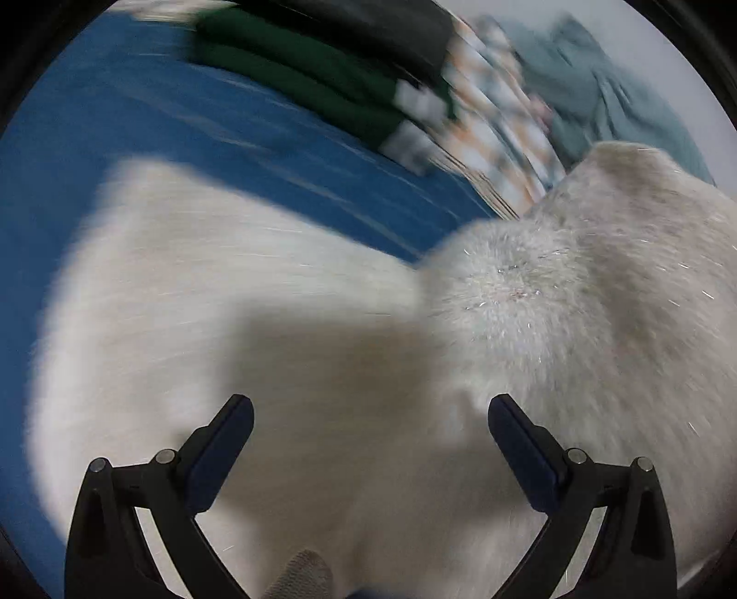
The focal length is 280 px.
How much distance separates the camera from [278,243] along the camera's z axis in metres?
0.158

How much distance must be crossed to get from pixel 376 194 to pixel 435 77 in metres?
0.165

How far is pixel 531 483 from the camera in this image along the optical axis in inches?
2.43

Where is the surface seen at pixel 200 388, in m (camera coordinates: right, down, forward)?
(-0.082, 0.042, 0.115)

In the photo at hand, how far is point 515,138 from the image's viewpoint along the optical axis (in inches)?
14.29

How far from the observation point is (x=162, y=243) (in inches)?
4.81

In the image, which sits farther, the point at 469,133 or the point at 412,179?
the point at 469,133

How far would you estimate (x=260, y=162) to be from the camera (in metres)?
0.171

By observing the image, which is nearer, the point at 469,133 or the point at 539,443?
the point at 539,443

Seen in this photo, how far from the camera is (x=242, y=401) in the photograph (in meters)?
0.093

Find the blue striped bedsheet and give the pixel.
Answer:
(138, 137)

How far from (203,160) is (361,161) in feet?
0.424

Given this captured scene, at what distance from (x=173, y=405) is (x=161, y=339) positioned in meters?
0.033

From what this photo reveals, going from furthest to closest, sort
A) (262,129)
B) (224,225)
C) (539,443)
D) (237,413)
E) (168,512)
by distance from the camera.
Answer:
(262,129)
(224,225)
(237,413)
(539,443)
(168,512)

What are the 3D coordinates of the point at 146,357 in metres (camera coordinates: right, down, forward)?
(-0.110, 0.027, 0.105)

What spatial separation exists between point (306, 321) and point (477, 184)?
0.260m

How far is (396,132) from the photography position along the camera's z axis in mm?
230

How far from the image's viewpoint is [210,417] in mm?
113
